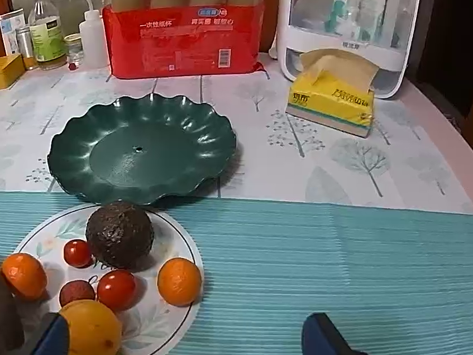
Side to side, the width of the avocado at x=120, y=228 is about 60mm.
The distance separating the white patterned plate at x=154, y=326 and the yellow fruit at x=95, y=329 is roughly 64mm.
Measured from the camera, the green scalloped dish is 439mm away.
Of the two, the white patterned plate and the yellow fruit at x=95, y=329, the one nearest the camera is the yellow fruit.
